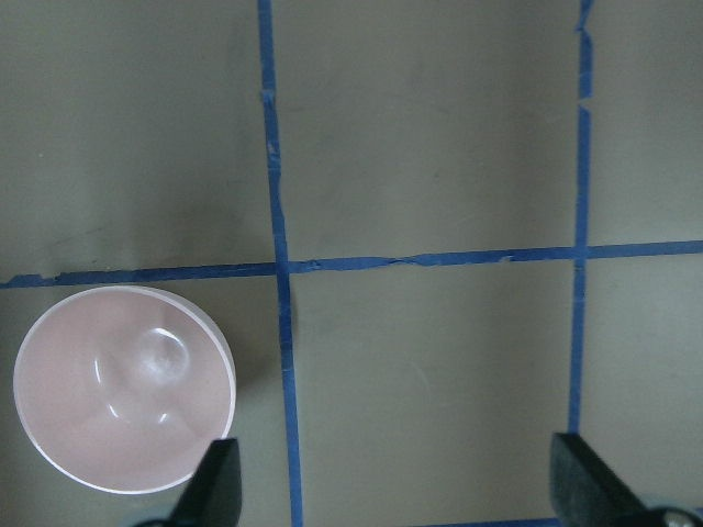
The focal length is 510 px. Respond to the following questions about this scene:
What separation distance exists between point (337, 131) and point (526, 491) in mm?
339

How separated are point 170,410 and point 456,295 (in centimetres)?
25.0

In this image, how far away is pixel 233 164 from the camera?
382mm

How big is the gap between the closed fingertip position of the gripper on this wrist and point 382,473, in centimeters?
29.3

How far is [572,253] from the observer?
15.72 inches

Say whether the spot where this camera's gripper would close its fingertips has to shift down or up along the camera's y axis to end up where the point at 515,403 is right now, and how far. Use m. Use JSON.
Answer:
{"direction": "down", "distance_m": 0.058}

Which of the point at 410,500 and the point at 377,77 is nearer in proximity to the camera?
the point at 377,77

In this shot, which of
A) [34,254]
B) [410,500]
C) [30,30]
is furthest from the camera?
[410,500]

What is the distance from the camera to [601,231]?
1.302ft

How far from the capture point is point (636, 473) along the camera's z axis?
433mm

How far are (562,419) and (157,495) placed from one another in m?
0.346

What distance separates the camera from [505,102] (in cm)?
37.9

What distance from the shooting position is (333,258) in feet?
1.299

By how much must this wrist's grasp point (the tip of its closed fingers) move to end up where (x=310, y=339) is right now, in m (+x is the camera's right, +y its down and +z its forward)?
(-0.049, 0.004, 0.247)

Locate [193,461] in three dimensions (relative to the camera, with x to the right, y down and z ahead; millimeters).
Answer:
(-121, 149, 374)

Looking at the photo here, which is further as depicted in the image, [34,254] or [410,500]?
[410,500]

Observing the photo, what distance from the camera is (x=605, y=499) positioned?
0.371ft

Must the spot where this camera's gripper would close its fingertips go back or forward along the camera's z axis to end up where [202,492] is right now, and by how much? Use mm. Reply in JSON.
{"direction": "back", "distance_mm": 44}

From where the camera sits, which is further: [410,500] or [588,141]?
[410,500]

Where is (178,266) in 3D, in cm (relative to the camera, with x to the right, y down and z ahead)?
(-14.0, 0.5, 39.5)

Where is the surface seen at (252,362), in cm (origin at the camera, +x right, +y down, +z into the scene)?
(-8.5, 8.3, 40.9)

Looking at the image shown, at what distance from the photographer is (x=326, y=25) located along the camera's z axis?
1.205 ft

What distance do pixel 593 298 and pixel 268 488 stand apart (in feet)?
1.018

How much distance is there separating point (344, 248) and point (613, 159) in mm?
217

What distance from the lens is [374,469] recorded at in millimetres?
426

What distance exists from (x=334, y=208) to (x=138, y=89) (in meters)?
0.167

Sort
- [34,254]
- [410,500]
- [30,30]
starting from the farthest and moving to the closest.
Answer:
[410,500] > [34,254] > [30,30]
